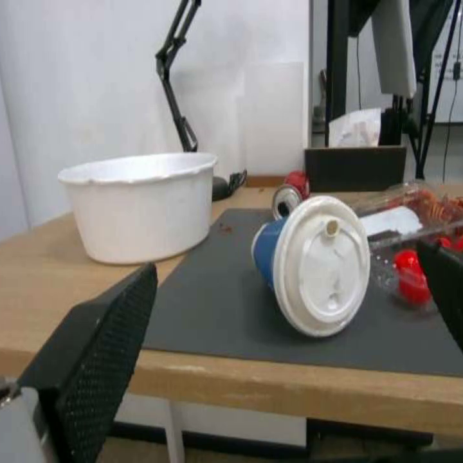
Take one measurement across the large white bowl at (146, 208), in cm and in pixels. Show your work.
True size ≈ 18.1 cm
Edge pixels: (74, 216), (211, 201)
Size in pixels = sqrt((211 - 74)^2 + (216 - 201)^2) = 138 px
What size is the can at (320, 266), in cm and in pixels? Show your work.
True size ≈ 8.7 cm
Edge pixels: (274, 292), (367, 241)
Size in pixels = sqrt((367 - 274)^2 + (292 - 241)^2) = 106 px
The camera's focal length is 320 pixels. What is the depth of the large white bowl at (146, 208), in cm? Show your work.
Distance from the camera = focal length * true size / size in pixels = 320 * 18.1 / 138 = 42.0 cm
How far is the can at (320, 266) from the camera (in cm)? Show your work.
Distance from the camera = focal length * true size / size in pixels = 320 * 8.7 / 106 = 26.3 cm
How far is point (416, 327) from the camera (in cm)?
27.7
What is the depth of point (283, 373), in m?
0.24
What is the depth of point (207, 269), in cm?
39.7
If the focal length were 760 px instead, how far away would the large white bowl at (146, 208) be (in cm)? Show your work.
Distance from the camera = focal length * true size / size in pixels = 760 * 18.1 / 138 = 99.7 cm
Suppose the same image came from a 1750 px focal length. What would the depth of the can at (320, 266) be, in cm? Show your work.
Distance from the camera = focal length * true size / size in pixels = 1750 * 8.7 / 106 = 143.6 cm
